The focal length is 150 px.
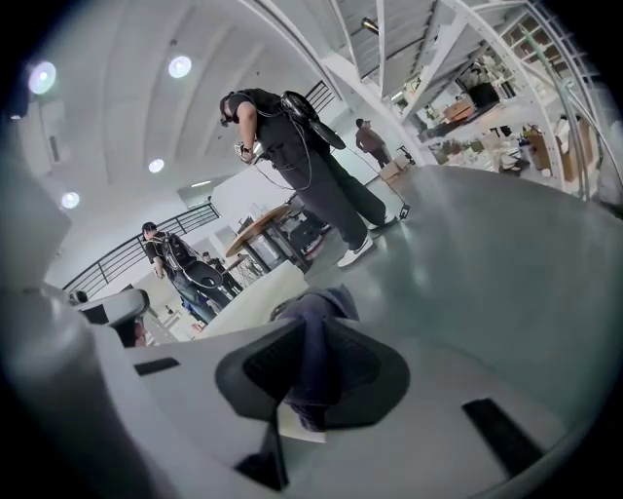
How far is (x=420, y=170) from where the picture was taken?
1.778 m

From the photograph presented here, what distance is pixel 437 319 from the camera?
325 mm

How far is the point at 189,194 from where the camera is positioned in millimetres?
5225

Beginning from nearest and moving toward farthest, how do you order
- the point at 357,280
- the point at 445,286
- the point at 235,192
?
the point at 445,286, the point at 357,280, the point at 235,192

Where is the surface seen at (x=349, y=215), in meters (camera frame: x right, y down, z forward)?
(0.245, -0.188, 0.931)

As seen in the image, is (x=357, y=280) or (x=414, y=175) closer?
(x=357, y=280)

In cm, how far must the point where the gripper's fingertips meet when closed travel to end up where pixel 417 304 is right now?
50.4

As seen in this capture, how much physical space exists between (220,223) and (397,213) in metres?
6.026

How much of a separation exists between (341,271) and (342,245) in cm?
55.3

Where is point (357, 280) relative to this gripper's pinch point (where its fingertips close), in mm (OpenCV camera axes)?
(270, 153, 712)

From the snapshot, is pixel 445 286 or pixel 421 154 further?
pixel 421 154

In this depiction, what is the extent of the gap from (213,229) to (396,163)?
6.003m

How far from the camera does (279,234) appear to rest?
1.679 metres

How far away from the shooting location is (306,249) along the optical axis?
2310 mm

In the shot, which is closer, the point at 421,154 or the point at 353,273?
the point at 353,273

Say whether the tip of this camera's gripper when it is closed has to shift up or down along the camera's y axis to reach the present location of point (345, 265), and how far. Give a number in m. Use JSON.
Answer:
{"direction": "down", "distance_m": 0.104}

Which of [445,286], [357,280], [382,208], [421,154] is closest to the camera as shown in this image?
[445,286]

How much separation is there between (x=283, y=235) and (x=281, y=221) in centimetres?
68.1

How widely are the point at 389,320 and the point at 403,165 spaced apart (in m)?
2.815

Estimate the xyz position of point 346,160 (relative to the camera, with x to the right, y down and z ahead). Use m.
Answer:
(1.226, -3.075, 4.859)

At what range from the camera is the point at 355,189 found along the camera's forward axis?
103.9cm

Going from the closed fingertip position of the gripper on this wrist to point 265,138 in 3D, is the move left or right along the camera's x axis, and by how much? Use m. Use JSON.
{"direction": "left", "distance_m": 0.318}

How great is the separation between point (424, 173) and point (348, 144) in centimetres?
408.4

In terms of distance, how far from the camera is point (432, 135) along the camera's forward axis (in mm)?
1116

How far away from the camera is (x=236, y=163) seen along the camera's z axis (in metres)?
6.624

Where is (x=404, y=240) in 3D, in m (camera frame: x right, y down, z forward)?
(0.545, -0.026, 0.787)

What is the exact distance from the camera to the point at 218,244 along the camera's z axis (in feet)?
16.236
